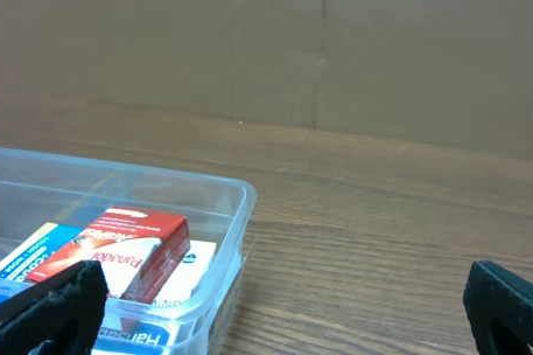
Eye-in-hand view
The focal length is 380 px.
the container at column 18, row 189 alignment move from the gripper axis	Left: 241 mm, down: 110 mm
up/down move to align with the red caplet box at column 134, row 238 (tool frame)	Down: 101 mm
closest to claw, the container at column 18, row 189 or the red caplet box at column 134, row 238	The red caplet box
